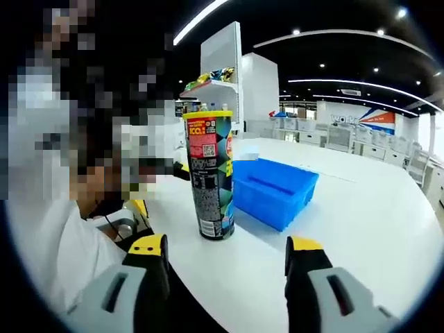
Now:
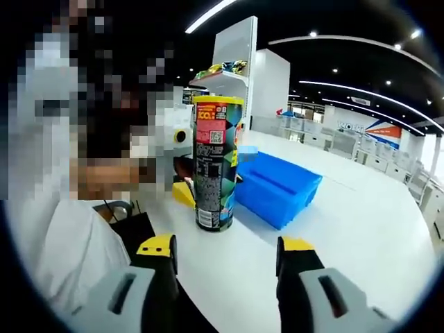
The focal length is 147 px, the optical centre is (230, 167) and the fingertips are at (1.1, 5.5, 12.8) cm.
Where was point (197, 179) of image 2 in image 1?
[195, 191]
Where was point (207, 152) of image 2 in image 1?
[202, 166]
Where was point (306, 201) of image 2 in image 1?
[305, 200]
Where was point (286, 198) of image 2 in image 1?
[284, 199]
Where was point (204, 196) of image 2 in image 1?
[204, 207]
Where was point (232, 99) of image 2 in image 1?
[219, 112]
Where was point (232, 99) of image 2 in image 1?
[220, 112]
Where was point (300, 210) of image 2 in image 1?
[299, 210]
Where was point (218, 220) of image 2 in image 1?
[220, 229]
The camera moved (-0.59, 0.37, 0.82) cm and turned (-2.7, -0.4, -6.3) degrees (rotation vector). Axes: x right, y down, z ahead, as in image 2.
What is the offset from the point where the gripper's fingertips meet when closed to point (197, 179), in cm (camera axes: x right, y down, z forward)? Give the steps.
Same point in image 1: (195, 191)
Lens distortion: small
Corrected for the turn = (195, 191) rotated by (2.7, 0.4, 6.3) degrees = (194, 180)
Parallax in x = 194 - 197 = -3 px, too small to triangulate
Depth: about 19.9 cm
Right of the camera = (x - centre x) * depth / focal length = (197 - 230) * 19.9 / 147 = -4.5 cm
Down from the camera = (y - centre y) * depth / focal length = (179 - 167) * 19.9 / 147 = 1.6 cm
Offset = (right, down, depth) - fingertips = (-4.5, 1.6, 19.9) - (1.1, 5.5, 12.8) = (-5.6, -3.9, 7.1) cm
Is that point where the fingertips would close? no
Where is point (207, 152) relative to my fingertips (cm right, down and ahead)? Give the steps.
Same point in image 1: (202, 166)
Lens distortion: small
Corrected for the turn = (202, 166) rotated by (2.7, 0.4, 6.3) degrees = (204, 156)
Parallax in y = 156 - 152 = 4 px, too small to triangulate
Depth: about 17.7 cm
Right of the camera = (x - centre x) * depth / focal length = (207 - 230) * 17.7 / 147 = -2.8 cm
Down from the camera = (y - centre y) * depth / focal length = (152 - 167) * 17.7 / 147 = -1.8 cm
Offset = (right, down, depth) - fingertips = (-2.8, -1.8, 17.7) - (1.1, 5.5, 12.8) = (-3.9, -7.3, 4.9) cm
Is that point where the fingertips would close? no
